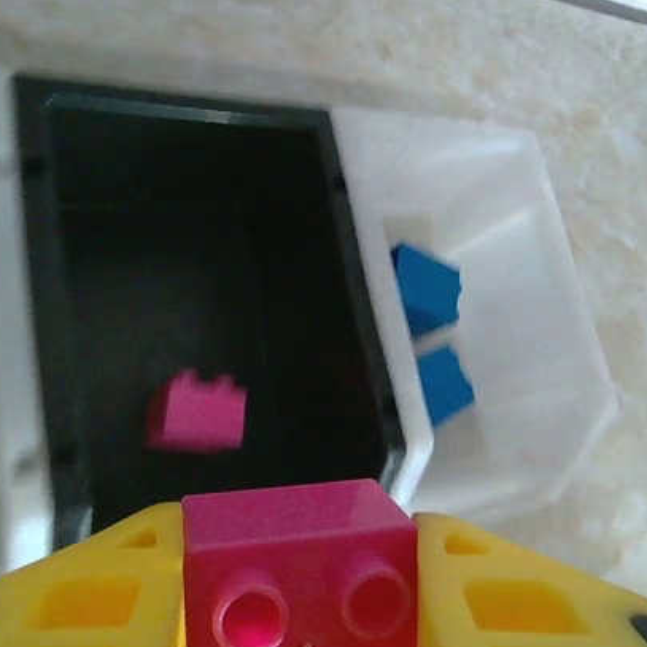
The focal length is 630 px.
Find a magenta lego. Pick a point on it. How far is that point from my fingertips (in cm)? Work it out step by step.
Where the fingertips would meet: at (301, 548), depth ≈ 9.4 cm
Magenta lego: at (294, 544), depth ≈ 7.4 cm
Forward = object depth - fingertip depth = 7.4 - 9.4 = -2.0 cm
Right of the fingertips ≈ -0.1 cm
Down from the fingertips ≈ -0.8 cm
Straight-line distance = √(forward² + right² + down²) = √((-2.0)² + (-0.1)² + (-0.8)²) = 2.2 cm
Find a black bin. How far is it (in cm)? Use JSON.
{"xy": [182, 107], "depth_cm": 22.4}
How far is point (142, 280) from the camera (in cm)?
27.8
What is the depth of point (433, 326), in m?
0.319
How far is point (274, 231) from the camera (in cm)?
27.8
